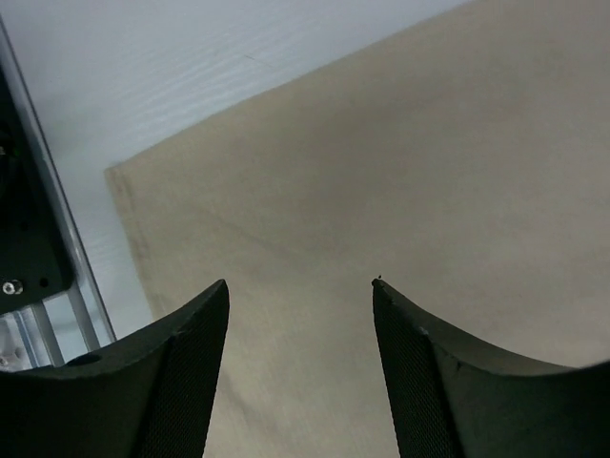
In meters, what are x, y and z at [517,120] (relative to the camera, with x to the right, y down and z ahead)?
(0.128, -0.065, 0.221)

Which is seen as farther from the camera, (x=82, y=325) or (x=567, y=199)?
(x=82, y=325)

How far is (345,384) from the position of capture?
238 mm

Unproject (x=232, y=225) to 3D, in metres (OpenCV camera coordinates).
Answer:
(-0.046, -0.003, 0.242)

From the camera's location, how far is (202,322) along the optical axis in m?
0.105

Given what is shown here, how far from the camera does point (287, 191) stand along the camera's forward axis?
23.7cm

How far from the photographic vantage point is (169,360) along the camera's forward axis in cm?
7.9

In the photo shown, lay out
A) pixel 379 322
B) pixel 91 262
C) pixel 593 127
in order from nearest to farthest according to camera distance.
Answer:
pixel 379 322 < pixel 593 127 < pixel 91 262

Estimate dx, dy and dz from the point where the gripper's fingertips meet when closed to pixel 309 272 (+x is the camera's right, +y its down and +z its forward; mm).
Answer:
(6, 6, 89)

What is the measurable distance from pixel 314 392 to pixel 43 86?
0.276 m

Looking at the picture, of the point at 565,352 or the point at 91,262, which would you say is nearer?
the point at 565,352

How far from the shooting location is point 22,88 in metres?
0.251

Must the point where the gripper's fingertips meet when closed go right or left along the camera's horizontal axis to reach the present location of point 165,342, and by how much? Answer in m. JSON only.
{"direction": "left", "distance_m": 0.029}

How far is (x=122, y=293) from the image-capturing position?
0.252 metres

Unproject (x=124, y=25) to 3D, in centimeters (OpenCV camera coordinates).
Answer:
(-11.8, -13.5, 24.4)

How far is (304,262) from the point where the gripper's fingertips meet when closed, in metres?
0.089

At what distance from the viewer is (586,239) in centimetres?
21.9

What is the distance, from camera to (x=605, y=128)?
21.6cm

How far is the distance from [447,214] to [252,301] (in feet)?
0.443

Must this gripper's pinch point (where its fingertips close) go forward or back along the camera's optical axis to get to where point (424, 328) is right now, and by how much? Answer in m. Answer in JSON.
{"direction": "back", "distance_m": 0.057}

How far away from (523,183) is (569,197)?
0.091 ft

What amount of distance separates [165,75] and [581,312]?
29.9cm

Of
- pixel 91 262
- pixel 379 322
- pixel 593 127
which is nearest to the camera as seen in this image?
pixel 379 322

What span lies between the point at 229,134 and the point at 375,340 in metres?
0.161

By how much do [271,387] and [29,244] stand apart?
0.617 feet

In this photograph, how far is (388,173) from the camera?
9.07 inches

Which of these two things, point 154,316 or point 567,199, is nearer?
point 567,199
